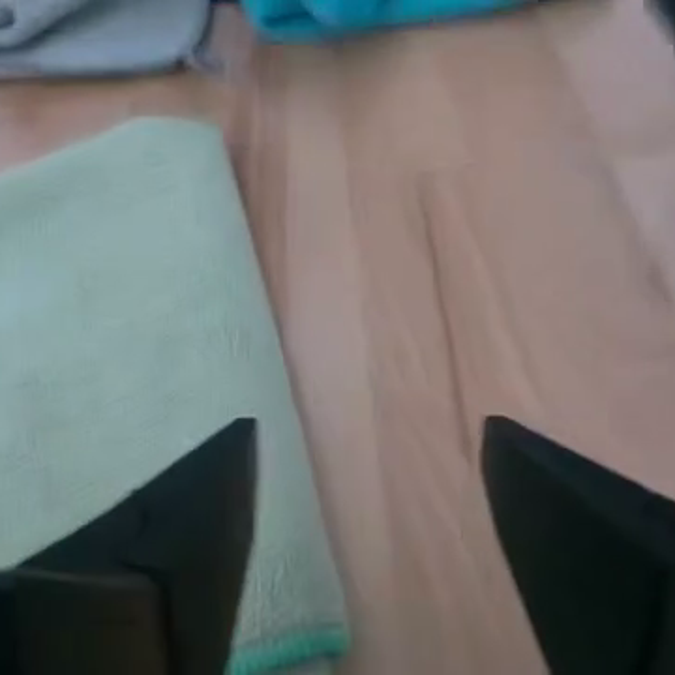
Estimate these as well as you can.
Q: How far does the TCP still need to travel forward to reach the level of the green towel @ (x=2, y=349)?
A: 3.9 inches
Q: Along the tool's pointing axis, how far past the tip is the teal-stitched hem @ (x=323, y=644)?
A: 0.6 inches
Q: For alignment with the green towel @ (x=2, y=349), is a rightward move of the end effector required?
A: no
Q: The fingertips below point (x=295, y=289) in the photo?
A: yes
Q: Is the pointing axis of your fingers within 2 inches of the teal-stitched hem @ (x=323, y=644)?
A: no
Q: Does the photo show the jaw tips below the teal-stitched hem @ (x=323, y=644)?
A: no
